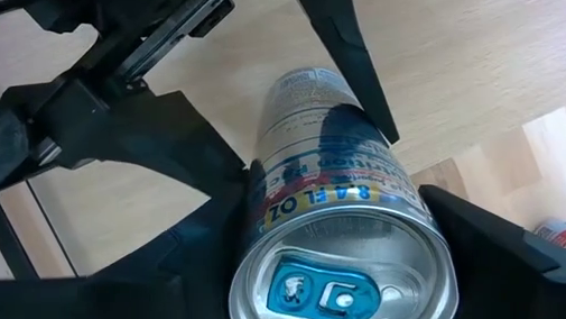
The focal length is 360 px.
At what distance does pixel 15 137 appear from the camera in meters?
0.120

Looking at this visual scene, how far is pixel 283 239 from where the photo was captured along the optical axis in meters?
0.079

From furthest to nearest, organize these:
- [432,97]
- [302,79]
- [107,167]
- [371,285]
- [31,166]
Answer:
[107,167] → [432,97] → [302,79] → [31,166] → [371,285]

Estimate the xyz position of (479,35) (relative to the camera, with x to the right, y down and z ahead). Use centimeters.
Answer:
(10.9, -6.9, 19.2)

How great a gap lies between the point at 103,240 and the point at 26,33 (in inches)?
5.08

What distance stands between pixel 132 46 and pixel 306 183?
8.0 centimetres

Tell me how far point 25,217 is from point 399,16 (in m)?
0.238

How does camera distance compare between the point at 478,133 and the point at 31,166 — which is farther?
the point at 478,133

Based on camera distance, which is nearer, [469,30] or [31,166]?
[31,166]

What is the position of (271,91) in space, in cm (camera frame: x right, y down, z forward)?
(-0.6, -3.7, 20.0)

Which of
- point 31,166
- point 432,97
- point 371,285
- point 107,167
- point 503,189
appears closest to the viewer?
point 371,285

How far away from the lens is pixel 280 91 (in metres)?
0.176

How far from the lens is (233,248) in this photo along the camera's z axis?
97 millimetres

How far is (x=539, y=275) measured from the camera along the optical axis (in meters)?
0.061

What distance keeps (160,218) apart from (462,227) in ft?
0.601

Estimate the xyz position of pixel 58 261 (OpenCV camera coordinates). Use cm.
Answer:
(-13.4, 6.1, 23.0)

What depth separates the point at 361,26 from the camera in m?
0.198

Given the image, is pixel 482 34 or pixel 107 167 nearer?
pixel 482 34

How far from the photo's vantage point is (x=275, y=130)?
0.127 m

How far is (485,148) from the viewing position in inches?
13.40

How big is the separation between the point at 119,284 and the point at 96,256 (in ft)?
0.669

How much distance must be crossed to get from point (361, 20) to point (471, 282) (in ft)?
0.511

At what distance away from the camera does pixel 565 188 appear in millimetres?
337
